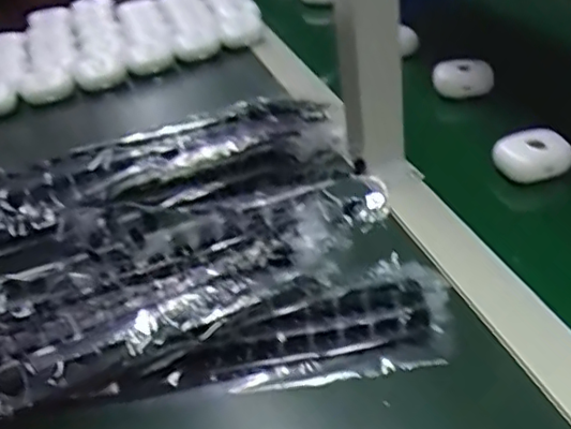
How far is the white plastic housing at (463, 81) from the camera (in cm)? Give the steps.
Edges: (432, 81), (494, 75)
True size ≈ 6.5 cm
Apparent size = √((494 − 432)² + (81 − 75)²) = 62 px
Focal length ≈ 650 px
Depth = focal length × true size ÷ apparent size = 650 × 6.5 ÷ 62 = 68.1 cm
